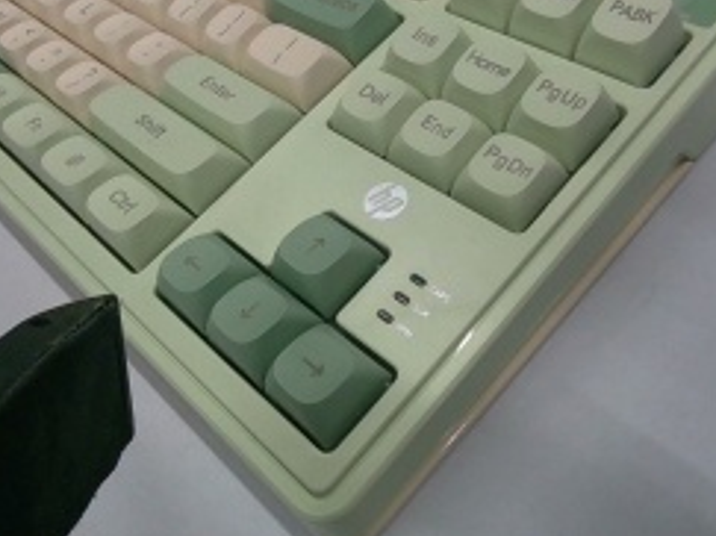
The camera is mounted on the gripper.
What's the z-distance of the spot at pixel (x=163, y=522) from the camera? Use cm. No need to be exact. Don't use digits. -> Fourteen centimetres
Find the distance between the spot at pixel (x=508, y=496) and the camera. Use cm. No need to be exact. Don't use digits. -> Twelve centimetres
Guess how far the spot at pixel (x=310, y=269) is from the lens. Use cm. No need to be exact. Don't use digits. -> Thirteen centimetres
Compute the depth of the spot at pixel (x=81, y=107) in camera coordinates. Use cm. No need to be exact. Don't use digits. -> Eighteen centimetres
Guess how far the spot at pixel (x=343, y=375) is from the lens. Use cm. No need to be exact. Don't use digits. -> Twelve centimetres
